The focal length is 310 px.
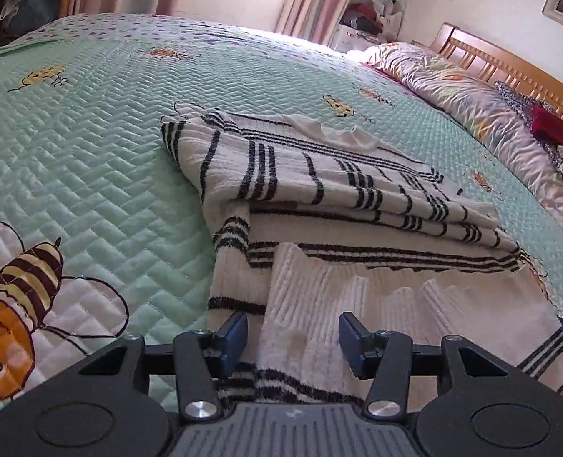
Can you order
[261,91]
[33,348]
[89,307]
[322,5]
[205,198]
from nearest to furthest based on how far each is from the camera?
[33,348] → [89,307] → [205,198] → [261,91] → [322,5]

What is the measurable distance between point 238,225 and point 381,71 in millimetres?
1646

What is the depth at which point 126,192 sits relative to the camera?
0.238 meters

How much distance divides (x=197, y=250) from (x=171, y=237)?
2.3 centimetres

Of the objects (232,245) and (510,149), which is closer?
(232,245)

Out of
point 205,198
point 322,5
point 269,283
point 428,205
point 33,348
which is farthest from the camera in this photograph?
point 322,5

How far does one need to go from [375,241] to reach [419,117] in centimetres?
79.0

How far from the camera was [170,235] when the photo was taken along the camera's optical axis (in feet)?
0.715

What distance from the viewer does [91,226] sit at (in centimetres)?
20.0

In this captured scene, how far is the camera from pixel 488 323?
0.213m

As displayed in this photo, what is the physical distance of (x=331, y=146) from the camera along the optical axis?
412mm

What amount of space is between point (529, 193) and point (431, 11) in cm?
193.1

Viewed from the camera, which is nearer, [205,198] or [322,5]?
[205,198]

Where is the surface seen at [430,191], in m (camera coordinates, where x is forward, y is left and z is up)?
(0.347, -0.179, 0.047)

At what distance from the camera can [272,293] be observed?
0.181m

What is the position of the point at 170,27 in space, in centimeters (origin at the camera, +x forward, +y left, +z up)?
(96.8, 43.0, 77.9)

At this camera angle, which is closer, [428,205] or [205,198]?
[205,198]

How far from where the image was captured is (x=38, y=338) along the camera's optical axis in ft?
0.414

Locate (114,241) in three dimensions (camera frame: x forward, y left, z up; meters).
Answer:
(0.197, 0.118, -0.008)

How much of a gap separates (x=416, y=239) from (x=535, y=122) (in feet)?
3.215

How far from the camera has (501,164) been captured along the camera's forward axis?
89.1 cm

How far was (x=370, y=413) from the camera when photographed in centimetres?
5.8

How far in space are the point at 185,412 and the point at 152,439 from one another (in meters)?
0.012
